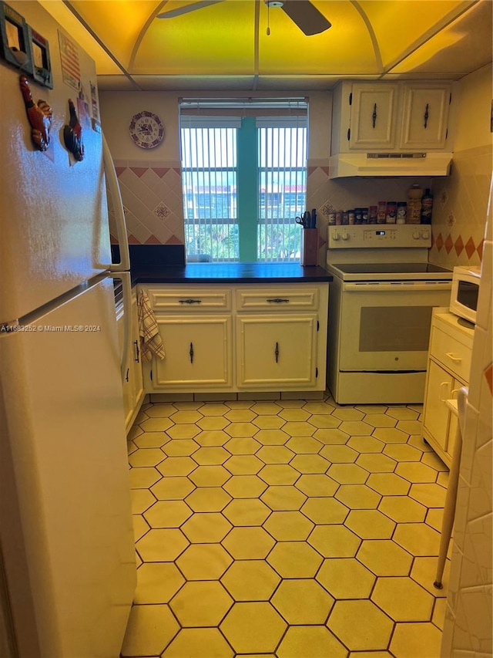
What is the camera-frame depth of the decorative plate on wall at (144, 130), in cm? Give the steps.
Opposite edges: (146, 110), (146, 150)
Physical size across the view ≈ 28.6 cm
Size in the image = 150 - 110 = 40 px
Focal length ≈ 450 px
Distance = focal length * physical size / size in the image = 450 * 28.6 / 40 = 321.8 cm
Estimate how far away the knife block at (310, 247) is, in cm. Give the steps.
Opposite edges: (310, 228), (309, 266)
Physical size across the view ≈ 28.7 cm
Size in the image = sqrt((310 - 309)^2 + (266 - 228)^2) = 38 px
Distance = focal length * physical size / size in the image = 450 * 28.7 / 38 = 339.9 cm
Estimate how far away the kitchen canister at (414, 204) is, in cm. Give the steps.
Opposite edges: (416, 185), (412, 224)
Physical size across the view ≈ 29.1 cm
Size in the image = sqrt((416 - 412)^2 + (224 - 185)^2) = 39 px
Distance = focal length * physical size / size in the image = 450 * 29.1 / 39 = 335.8 cm
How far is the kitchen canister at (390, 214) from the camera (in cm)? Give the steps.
Opposite edges: (392, 201), (390, 224)
Physical size across the view ≈ 16.8 cm
Size in the image = sqrt((392 - 390)^2 + (224 - 201)^2) = 23 px
Distance = focal length * physical size / size in the image = 450 * 16.8 / 23 = 328.7 cm
